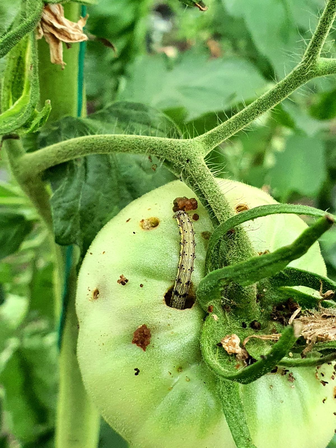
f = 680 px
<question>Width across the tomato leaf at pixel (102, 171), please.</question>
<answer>0.039 m</answer>
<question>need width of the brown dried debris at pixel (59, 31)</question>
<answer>0.015 m</answer>
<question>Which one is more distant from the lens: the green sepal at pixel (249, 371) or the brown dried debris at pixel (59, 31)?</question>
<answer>the brown dried debris</answer>
